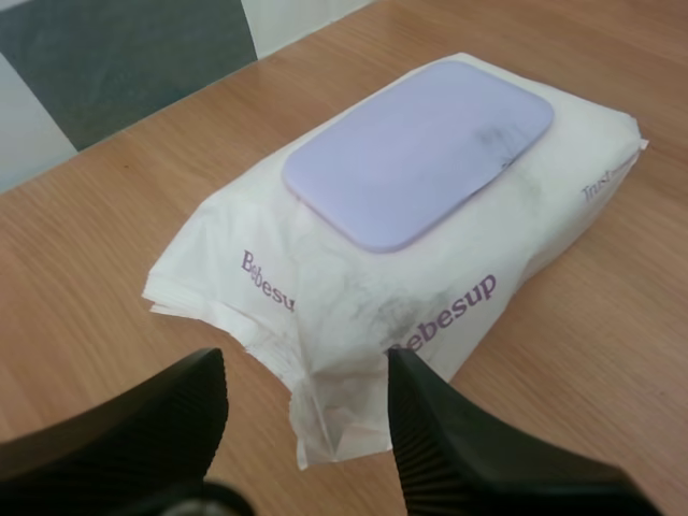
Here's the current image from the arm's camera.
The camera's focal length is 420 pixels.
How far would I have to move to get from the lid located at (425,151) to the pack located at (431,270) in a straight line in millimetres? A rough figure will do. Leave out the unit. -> 52
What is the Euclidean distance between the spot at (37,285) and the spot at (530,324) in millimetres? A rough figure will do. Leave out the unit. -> 267
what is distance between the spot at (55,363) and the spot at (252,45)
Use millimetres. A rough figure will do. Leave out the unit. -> 265
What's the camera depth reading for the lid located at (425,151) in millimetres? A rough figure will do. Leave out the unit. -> 167
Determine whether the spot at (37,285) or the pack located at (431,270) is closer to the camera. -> pack located at (431,270)
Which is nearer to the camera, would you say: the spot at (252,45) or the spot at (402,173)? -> spot at (402,173)
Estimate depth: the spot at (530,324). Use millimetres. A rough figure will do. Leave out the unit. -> 207
